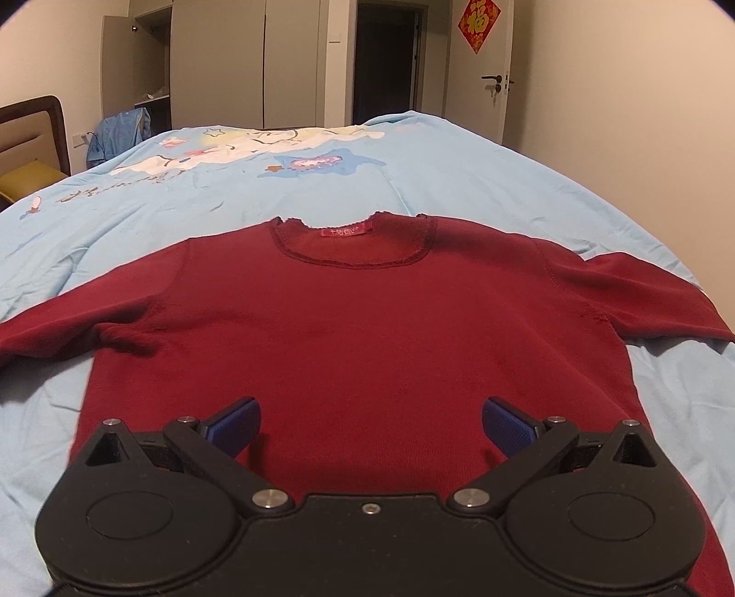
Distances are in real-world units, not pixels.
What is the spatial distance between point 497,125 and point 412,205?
188.1 cm

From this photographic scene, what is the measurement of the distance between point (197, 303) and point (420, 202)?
359 mm

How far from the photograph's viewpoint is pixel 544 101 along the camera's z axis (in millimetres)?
1798

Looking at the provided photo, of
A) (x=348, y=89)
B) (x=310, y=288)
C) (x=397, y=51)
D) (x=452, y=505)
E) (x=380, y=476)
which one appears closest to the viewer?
(x=452, y=505)

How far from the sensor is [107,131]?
1.73 m

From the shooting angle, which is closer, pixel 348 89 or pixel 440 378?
pixel 440 378

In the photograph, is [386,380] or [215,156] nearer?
[386,380]

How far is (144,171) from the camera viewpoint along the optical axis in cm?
84.4

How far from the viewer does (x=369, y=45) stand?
10.812 feet

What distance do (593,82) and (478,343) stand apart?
6.862ft

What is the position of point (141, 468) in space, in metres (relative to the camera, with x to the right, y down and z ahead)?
(-0.057, 0.036, 0.063)

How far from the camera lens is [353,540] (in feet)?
0.17

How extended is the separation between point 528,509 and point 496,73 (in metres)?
2.43

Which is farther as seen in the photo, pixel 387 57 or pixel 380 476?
pixel 387 57

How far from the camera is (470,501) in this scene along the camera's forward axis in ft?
0.20

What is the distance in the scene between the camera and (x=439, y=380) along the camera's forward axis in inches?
8.01

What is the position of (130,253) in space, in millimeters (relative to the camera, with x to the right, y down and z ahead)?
(-321, -85, 361)

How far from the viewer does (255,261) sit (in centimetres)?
31.3

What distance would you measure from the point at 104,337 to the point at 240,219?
290 millimetres

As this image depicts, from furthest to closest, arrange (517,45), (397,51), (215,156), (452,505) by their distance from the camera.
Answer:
(397,51) > (517,45) > (215,156) > (452,505)

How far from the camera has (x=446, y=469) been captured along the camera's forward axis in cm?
15.6

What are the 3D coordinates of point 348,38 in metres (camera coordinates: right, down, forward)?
(-0.221, -2.260, 2.086)

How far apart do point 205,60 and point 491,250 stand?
10.072 feet
